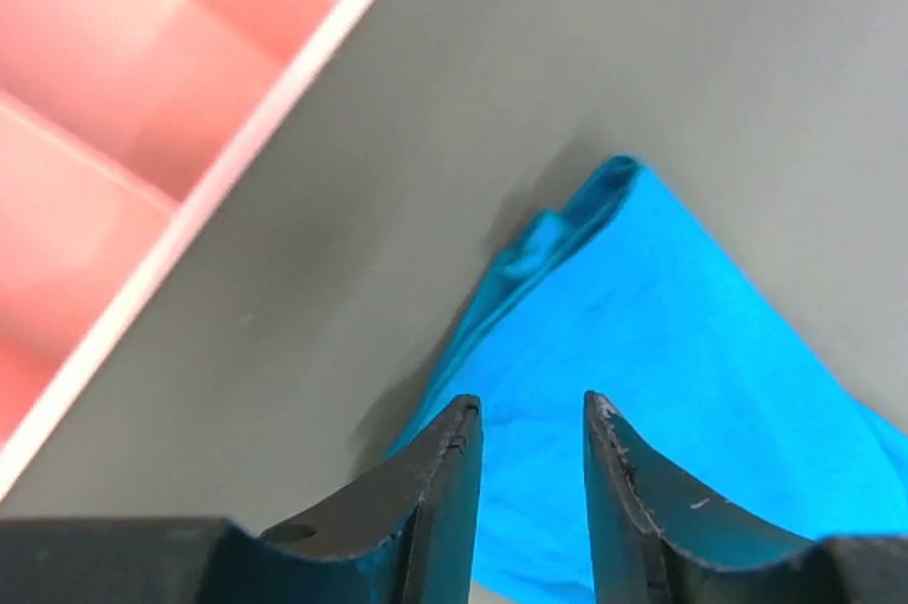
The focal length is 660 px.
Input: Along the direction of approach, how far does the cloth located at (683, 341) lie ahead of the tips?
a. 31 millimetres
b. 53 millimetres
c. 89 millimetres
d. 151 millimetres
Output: c. 89 millimetres
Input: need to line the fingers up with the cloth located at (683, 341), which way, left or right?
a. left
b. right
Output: b. right
